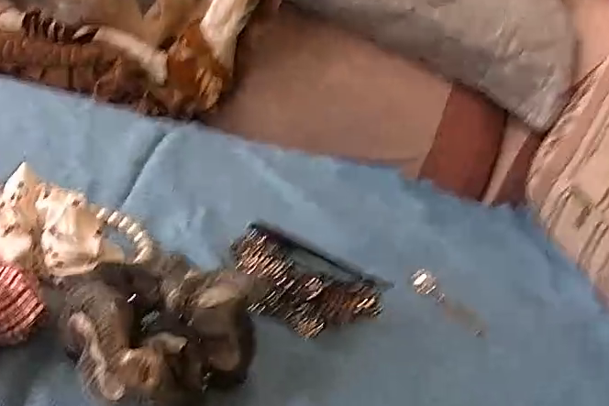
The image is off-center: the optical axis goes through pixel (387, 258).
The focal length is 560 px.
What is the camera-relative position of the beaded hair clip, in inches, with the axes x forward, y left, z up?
(12.7, 1.6, -0.2)

